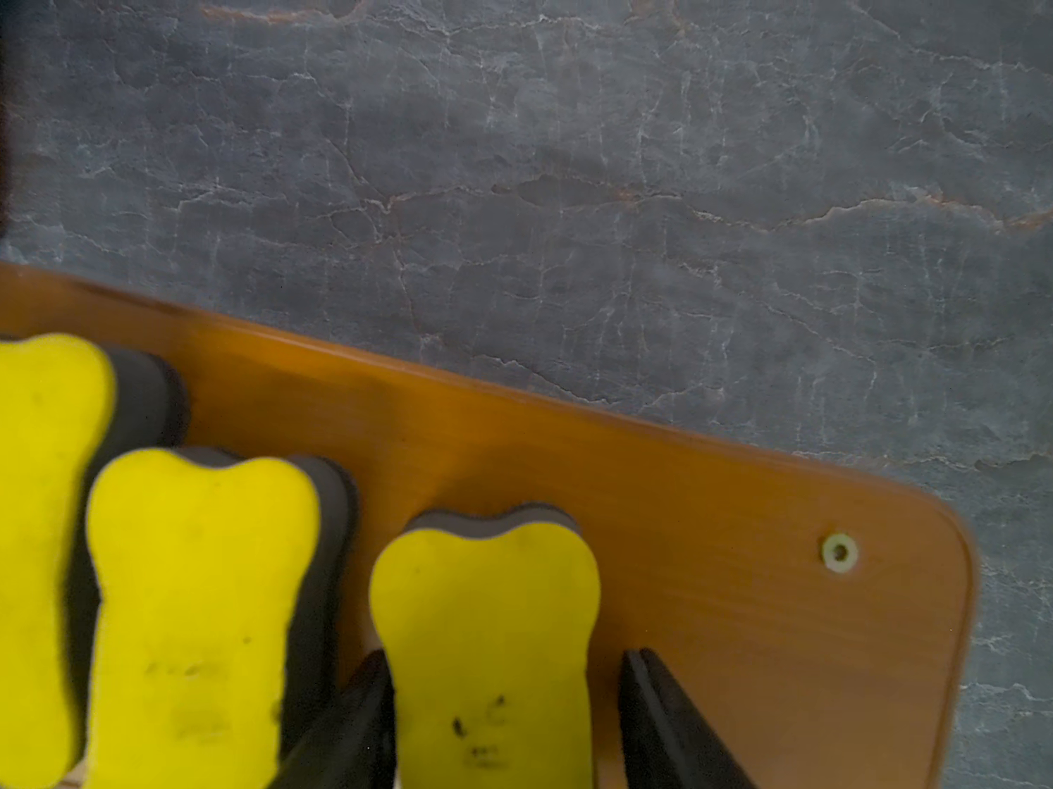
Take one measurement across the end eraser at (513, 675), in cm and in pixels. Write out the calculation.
Actual size ≈ 3.2 cm
Opposite edges: (391, 675), (585, 675)
Apparent size = 585 - 391 = 194 px
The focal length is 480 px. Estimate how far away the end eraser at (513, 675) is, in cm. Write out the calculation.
Distance from the camera = focal length * actual size / apparent size = 480 * 3.2 / 194 = 7.9 cm
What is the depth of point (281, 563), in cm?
7.6
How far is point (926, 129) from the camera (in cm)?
24.9
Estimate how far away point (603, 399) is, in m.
0.24
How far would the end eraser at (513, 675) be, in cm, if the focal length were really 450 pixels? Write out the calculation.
Distance from the camera = focal length * actual size / apparent size = 450 * 3.2 / 194 = 7.4 cm
